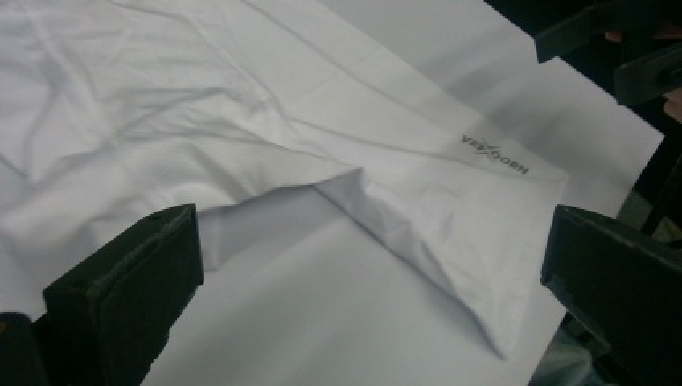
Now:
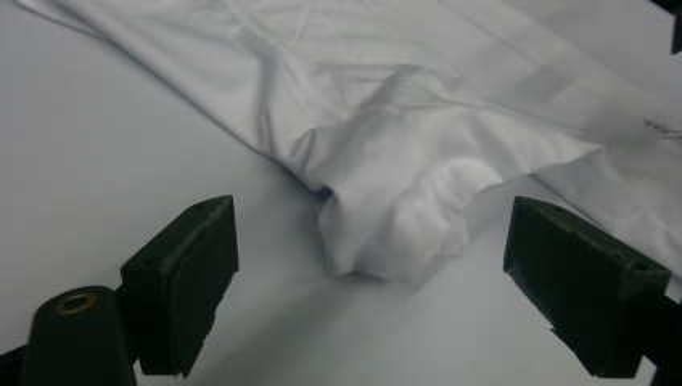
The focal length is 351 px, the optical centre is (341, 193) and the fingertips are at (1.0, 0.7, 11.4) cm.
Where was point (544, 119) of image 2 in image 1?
[355, 138]
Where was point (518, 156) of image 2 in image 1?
[243, 181]
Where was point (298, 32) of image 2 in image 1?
[110, 58]
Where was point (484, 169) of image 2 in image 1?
[214, 193]
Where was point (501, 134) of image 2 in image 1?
[222, 161]
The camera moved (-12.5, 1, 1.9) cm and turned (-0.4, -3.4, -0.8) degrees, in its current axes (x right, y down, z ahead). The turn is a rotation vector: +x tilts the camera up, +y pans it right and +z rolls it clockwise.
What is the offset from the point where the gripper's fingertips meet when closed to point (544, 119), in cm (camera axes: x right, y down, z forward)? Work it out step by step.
Same point in image 1: (355, 138)
Lens distortion: small
Corrected for the turn = (355, 138) rotated by (0.4, 3.4, 0.8) degrees = (377, 136)
Disparity in x = 377 − 544 = -167 px
Pixels from centre = 377 − 341 = 36 px
Depth = (focal length × move right − pixels from centre × move ahead) / disparity = (351 × (-12.5) − 36 × 1.9) / (-167) = (-4387.5 − 68.4) / (-167) = -4455.9 / (-167) = 26.7 cm
Right of the camera ≈ 15.6 cm
Down from the camera ≈ -5.7 cm
Offset = (right, down, depth) − fingertips = (15.6, -5.7, 26.7) − (1.0, 0.7, 11.4) = (14.6, -6.4, 15.3) cm
Between the fingers? no
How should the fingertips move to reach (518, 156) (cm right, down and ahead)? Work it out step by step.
Same point in image 1: (243, 181)
Lens distortion: small
Corrected for the turn = (243, 181) rotated by (0.4, 3.4, 0.8) degrees = (265, 178)
Disparity in x = 265 − 518 = -253 px
Pixels from centre = 265 − 341 = -76 px
Depth = (focal length × move right − pixels from centre × move ahead) / disparity = (351 × (-12.5) − (-76) × 1.9) / (-253) = (-4387.5 − (-144.4)) / (-253) = -4243.1 / (-253) = 16.8 cm
Right of the camera = (x − centre x) × depth / focal length = (518 − 341) × 16.8 / 351 = 8.5 cm
Down from the camera = (y − centre y) × depth / focal length = (156 − 193) × 16.8 / 351 = -1.8 cm
Offset = (right, down, depth) − fingertips = (8.5, -1.8, 16.8) − (1.0, 0.7, 11.4) = (7.5, -2.5, 5.4) cm
Between the fingers? no
